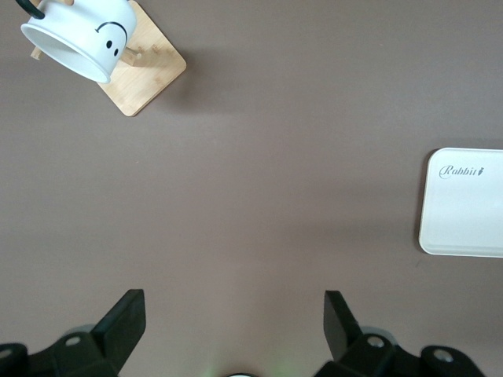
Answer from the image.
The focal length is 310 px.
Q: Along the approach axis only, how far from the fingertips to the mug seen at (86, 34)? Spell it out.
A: seventeen centimetres
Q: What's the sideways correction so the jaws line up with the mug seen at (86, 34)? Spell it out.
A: seventeen centimetres left
